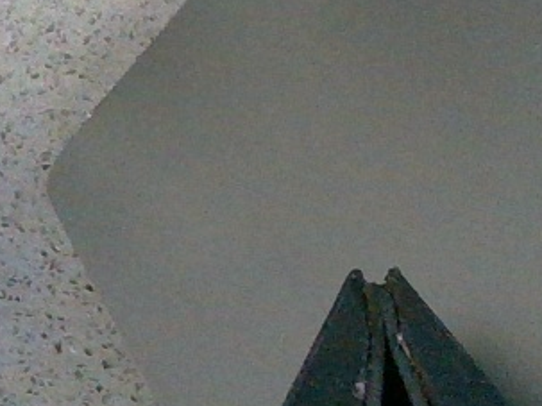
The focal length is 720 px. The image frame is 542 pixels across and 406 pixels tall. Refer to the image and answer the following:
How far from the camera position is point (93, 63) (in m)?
0.21

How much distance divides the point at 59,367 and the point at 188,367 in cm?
4.1

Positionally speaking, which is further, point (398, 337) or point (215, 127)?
point (215, 127)

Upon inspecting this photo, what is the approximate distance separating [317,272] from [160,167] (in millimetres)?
54

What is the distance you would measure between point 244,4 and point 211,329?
0.09 metres

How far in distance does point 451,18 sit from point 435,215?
0.05m

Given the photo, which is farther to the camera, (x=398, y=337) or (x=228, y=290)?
(x=228, y=290)

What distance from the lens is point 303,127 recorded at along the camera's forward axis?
0.18m

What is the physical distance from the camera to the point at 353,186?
0.17 meters

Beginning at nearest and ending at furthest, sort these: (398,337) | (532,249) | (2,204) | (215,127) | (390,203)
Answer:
1. (398,337)
2. (532,249)
3. (390,203)
4. (215,127)
5. (2,204)

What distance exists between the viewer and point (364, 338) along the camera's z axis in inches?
3.28

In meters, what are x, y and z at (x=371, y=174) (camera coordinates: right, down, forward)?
(0.024, -0.007, 0.172)

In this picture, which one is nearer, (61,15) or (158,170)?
(158,170)

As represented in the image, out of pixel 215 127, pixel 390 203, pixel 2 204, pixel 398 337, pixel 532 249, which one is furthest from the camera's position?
pixel 2 204

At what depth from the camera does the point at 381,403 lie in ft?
0.28

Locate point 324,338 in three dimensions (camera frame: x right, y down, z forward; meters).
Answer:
(0.006, 0.016, 0.084)

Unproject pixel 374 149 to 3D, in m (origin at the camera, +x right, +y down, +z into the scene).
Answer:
(0.025, -0.013, 0.173)

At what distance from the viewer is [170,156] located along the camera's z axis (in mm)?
196

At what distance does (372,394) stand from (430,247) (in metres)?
0.09

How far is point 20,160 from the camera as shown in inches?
8.56

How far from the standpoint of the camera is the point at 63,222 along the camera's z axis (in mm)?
207

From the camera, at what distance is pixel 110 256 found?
19.9 centimetres

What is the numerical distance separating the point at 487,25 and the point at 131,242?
108 millimetres
